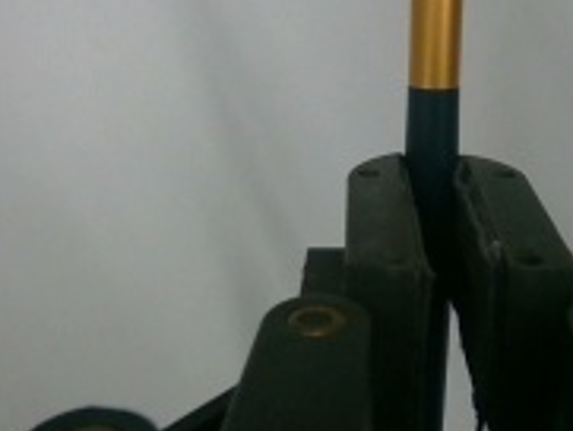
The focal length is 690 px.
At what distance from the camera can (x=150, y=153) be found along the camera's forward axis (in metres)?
0.17

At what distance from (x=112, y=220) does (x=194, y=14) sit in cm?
5.3

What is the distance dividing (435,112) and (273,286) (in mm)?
95

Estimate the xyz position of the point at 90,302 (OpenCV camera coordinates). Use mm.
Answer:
(-45, 20, 171)

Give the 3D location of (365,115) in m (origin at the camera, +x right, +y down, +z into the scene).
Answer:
(0.020, -0.025, 0.167)

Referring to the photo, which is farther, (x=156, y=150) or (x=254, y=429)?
(x=156, y=150)

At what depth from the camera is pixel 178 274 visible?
170mm

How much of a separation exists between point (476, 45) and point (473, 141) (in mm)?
24

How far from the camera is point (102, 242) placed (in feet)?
0.56

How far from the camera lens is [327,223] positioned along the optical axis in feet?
0.55

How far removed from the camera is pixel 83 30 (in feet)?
0.56

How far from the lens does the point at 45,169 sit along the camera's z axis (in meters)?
0.17

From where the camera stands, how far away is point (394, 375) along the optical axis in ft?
0.23

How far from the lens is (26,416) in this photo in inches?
6.79

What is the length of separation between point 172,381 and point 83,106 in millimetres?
69

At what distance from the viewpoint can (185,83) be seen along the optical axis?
0.17 meters

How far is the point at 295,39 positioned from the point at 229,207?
0.04 meters

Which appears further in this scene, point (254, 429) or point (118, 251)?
point (118, 251)

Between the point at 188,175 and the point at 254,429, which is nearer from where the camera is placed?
the point at 254,429

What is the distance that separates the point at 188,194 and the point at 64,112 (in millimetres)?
35

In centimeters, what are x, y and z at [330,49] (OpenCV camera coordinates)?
(1.1, -4.1, 16.7)
